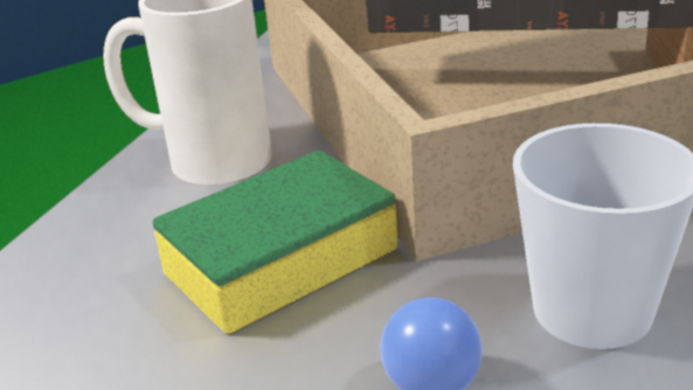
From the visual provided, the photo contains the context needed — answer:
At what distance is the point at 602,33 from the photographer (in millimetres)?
702

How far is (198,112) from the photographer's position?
0.51m

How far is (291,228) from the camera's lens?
1.390 ft

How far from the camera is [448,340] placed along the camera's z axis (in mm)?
341

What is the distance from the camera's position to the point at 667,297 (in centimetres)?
41.1

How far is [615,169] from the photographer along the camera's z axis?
1.317 feet

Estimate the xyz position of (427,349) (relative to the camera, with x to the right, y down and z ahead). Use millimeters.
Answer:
(32, 62, 340)

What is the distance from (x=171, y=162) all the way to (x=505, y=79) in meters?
0.26

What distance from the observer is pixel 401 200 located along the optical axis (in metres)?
0.45

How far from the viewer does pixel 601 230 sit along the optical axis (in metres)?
0.34

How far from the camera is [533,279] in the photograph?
389mm

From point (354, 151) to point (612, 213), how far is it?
0.697ft

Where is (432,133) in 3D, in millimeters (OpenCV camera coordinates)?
(42, -30, 417)

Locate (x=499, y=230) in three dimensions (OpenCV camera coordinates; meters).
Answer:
(0.083, 0.019, 0.461)
